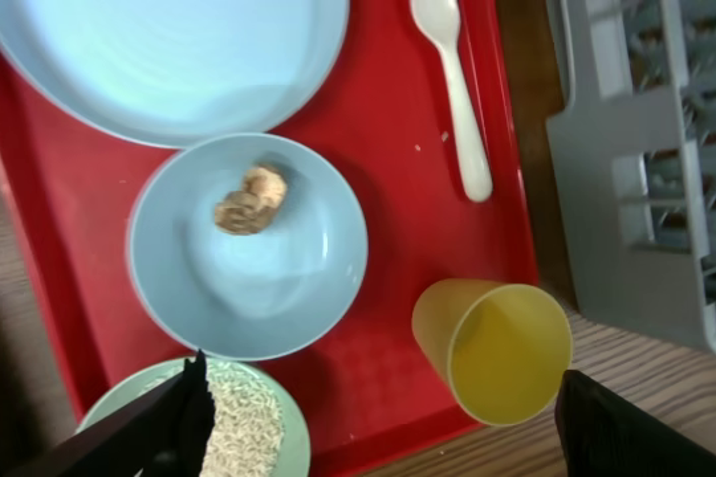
In the camera image, with column numbers increasing leftward, does the small yellow cup at <492, 329> have a larger or smaller column number than the gripper?
smaller
Moving the small pale blue bowl at <249, 293> away from the photo's centre by pushing: which side is the pusher on, right or left?
right
